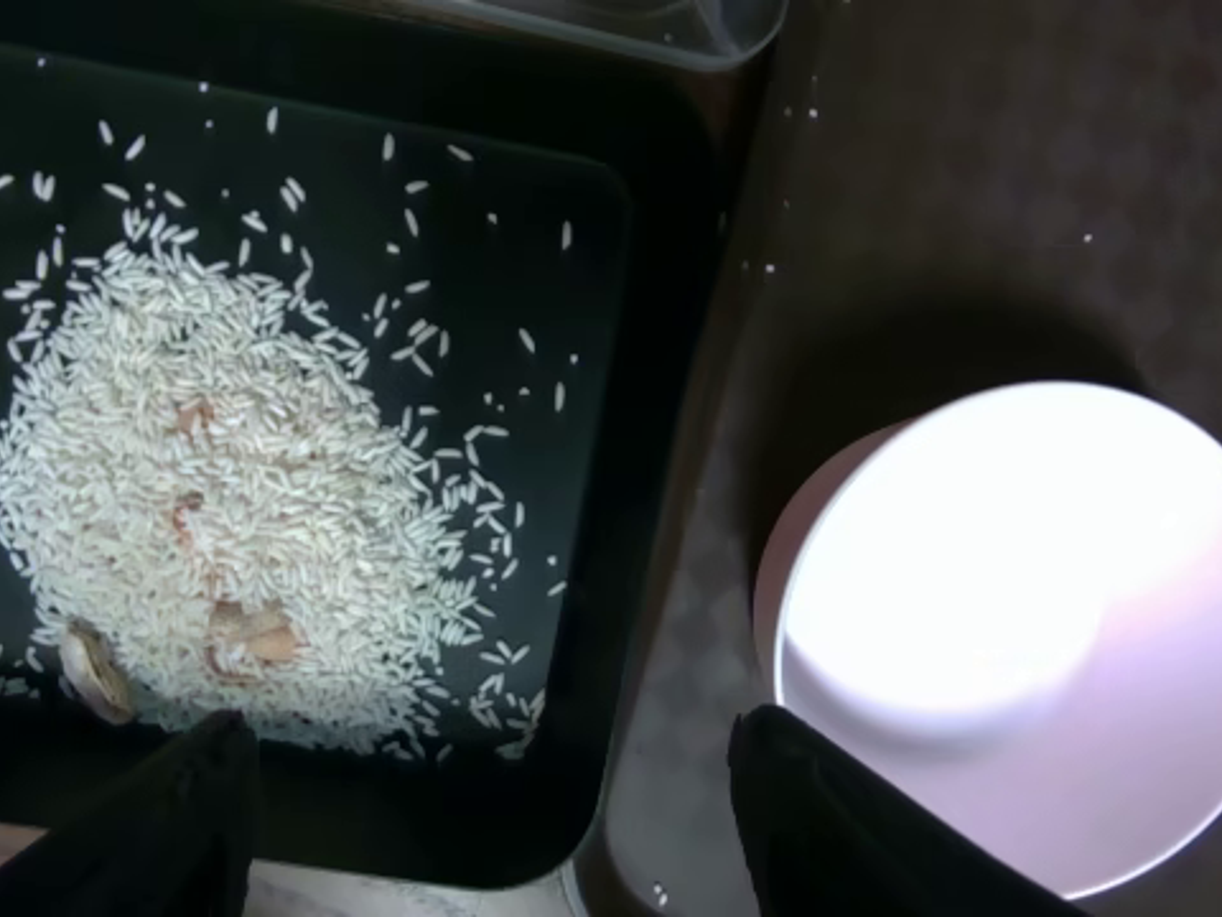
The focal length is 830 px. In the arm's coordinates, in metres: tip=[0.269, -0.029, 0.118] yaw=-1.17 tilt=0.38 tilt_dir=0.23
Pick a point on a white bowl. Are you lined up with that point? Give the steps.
White bowl: pixel (1024, 584)
Spot straight below the gripper: (454, 551)
Offset right in the picture ≈ 0.156 m
Offset up in the picture ≈ -0.009 m
Picture right, in the arm's axes = (cos(yaw), sin(yaw)) = (cos(-1.17), sin(-1.17)) = (0.390, -0.921)
Picture up, in the arm's axes = (-sin(yaw), cos(yaw)) = (0.921, 0.390)
Move = offset right · picture right + offset up · picture up = 0.156 · (0.390, -0.921) + (-0.009) · (0.921, 0.390) = (0.053, -0.147) m
Goal = tip + move = (0.269, -0.029) + (0.053, -0.147) = (0.322, -0.176) m
Distance to move = √(0.053² + (-0.147)²) = 0.156 m
Lined up (within 0.02 m)? 0.156 ≥ 0.02, so no
